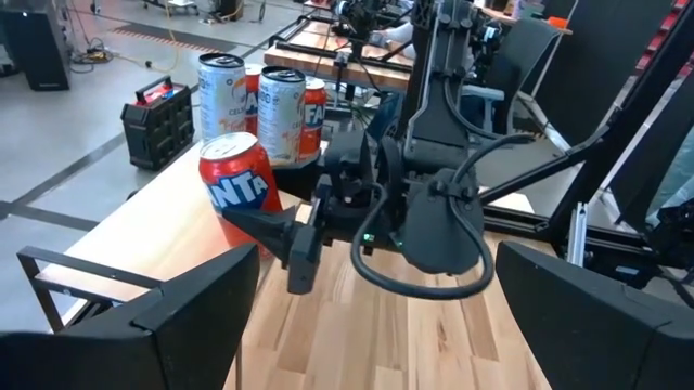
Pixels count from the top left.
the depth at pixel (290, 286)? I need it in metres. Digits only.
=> 0.293
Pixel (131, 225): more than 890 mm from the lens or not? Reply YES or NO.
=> NO
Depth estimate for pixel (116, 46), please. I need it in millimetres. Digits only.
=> 3703
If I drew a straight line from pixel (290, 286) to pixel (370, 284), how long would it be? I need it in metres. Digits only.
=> 0.303
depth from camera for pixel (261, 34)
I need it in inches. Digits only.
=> 184.1
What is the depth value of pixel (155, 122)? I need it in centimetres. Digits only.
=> 198.3
